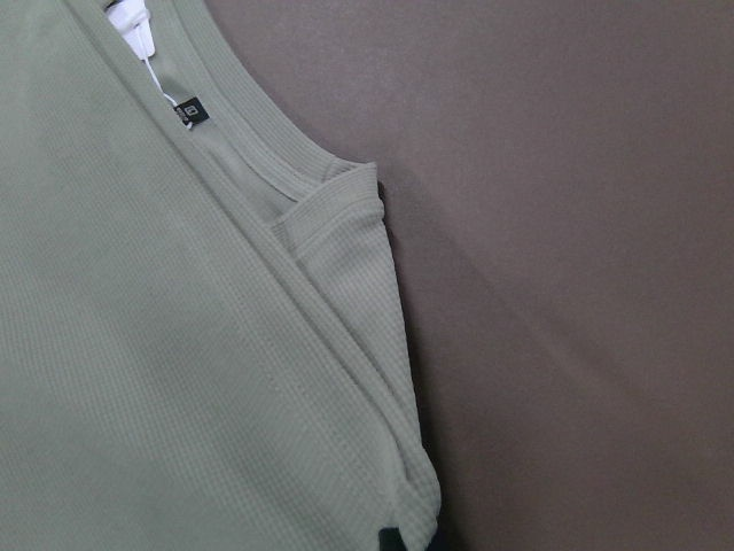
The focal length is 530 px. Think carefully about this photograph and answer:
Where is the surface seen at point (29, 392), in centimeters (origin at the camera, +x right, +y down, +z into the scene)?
(-17.3, 6.0, 27.0)

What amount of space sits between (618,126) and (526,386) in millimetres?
106

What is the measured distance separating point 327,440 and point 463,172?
4.57 inches

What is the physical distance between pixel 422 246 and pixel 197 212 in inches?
3.84

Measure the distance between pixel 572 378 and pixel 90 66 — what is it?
0.263 meters

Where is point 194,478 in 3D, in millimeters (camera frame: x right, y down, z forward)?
(-65, 76, 197)

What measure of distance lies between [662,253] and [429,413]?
103 mm

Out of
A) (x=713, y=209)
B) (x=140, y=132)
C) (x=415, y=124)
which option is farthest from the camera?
(x=140, y=132)

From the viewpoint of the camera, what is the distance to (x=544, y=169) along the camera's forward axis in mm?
208

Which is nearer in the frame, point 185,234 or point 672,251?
point 672,251

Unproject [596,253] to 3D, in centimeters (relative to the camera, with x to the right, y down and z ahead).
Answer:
(8.5, -0.8, 19.8)

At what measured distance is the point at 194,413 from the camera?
8.18 inches

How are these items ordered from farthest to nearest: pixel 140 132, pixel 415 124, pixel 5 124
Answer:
1. pixel 5 124
2. pixel 140 132
3. pixel 415 124

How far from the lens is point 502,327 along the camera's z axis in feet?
0.653

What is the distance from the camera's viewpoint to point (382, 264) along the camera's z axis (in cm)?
20.8

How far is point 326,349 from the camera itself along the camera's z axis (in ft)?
0.632

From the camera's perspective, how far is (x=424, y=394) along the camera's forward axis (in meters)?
0.200

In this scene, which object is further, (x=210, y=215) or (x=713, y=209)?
(x=210, y=215)

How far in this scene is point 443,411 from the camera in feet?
0.646

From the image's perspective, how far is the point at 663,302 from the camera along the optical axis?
189mm

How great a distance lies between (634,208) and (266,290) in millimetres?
144

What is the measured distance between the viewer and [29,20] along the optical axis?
27.1 centimetres

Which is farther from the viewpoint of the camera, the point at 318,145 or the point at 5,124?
the point at 5,124
